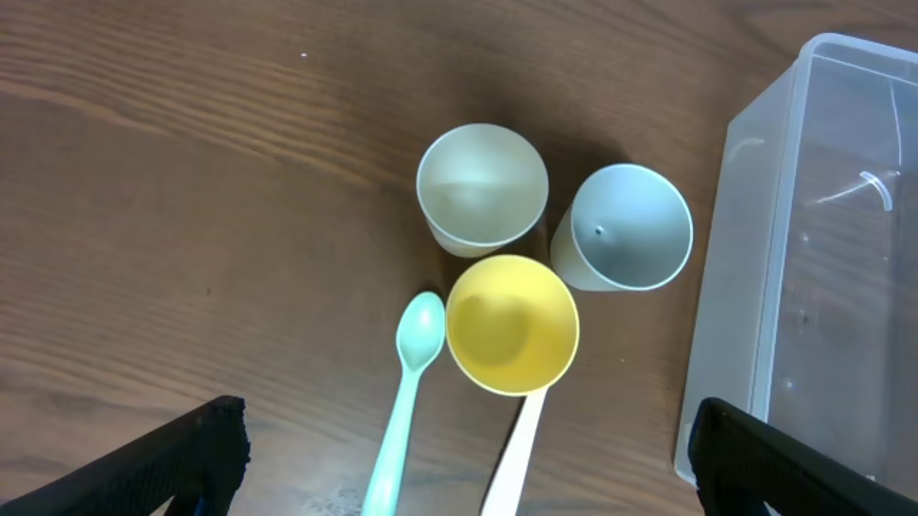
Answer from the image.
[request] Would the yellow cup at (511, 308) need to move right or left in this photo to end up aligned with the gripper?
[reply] left
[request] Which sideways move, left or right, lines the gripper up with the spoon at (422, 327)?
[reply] left
